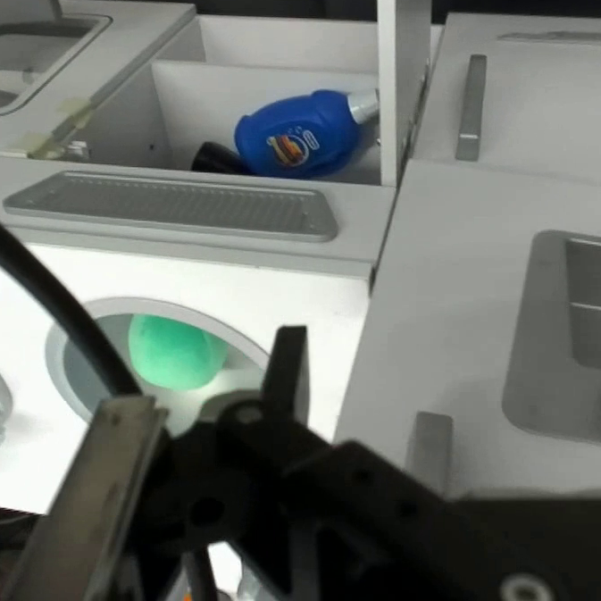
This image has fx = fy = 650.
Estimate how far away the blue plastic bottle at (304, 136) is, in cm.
52.4
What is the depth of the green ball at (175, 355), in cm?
39.0
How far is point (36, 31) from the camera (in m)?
0.574
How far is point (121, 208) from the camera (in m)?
0.355
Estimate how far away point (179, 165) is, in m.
0.602
